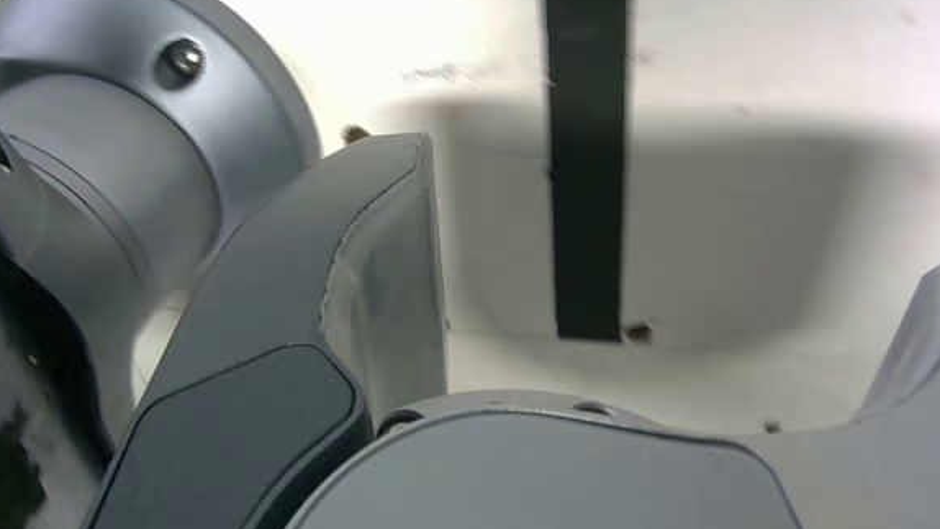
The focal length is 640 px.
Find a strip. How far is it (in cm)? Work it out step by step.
Pixel: (582, 66)
Edges: (547, 73), (628, 73)
Apparent size = 628 - 547 = 81 px
Actual size ≈ 1.9 cm
Depth = focal length × actual size / apparent size = 640 × 1.9 / 81 = 15.0 cm
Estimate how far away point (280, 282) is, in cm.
8.4
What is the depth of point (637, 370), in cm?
20.7
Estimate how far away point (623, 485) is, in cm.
5.3
